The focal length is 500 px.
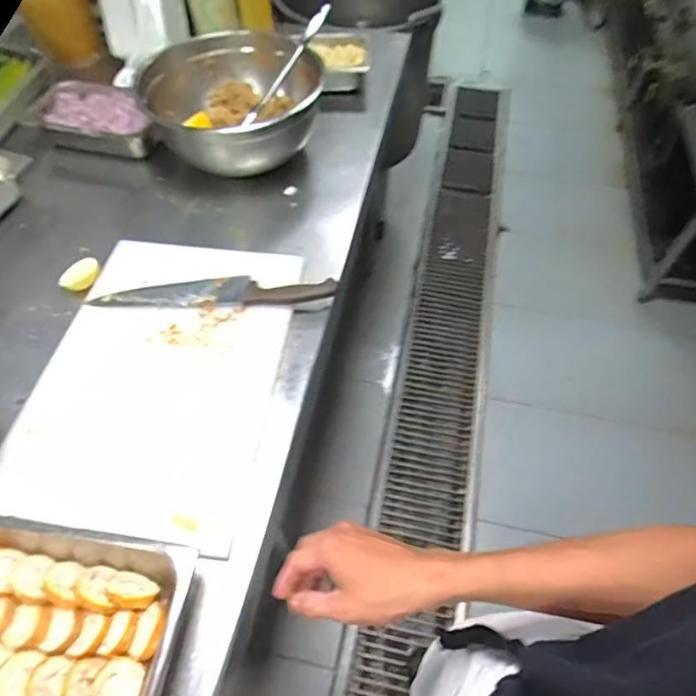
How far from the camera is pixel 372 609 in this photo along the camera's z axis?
1.321 ft

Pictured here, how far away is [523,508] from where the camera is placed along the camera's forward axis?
1.659 meters

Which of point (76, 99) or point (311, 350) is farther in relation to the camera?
point (76, 99)

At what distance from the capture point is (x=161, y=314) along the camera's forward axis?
755mm

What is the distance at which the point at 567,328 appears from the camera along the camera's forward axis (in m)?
1.730

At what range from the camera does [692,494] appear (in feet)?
5.506

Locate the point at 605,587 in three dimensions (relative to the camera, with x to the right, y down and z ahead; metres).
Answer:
(0.195, 0.182, 0.377)

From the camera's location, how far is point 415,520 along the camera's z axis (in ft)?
4.867

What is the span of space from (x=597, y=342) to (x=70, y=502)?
1680mm

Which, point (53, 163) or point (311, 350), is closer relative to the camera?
point (311, 350)

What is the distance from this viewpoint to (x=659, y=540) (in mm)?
385

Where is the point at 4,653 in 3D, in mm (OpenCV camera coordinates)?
(-335, 298, 494)

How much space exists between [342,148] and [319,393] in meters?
0.805

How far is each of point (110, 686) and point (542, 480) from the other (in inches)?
59.51

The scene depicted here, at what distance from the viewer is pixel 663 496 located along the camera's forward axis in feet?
5.513

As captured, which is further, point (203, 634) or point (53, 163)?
point (53, 163)

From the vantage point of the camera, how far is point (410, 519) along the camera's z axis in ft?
4.869

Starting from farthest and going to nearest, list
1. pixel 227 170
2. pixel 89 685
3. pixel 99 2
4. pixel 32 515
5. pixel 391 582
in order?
pixel 99 2 > pixel 227 170 > pixel 32 515 > pixel 89 685 > pixel 391 582

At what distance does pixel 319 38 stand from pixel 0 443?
3.736ft

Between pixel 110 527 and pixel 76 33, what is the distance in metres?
1.274

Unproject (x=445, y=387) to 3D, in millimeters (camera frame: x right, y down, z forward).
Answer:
(341, 140, 1753)

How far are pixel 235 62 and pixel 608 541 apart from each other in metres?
1.035

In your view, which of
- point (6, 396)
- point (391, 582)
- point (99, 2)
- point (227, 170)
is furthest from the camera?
point (99, 2)
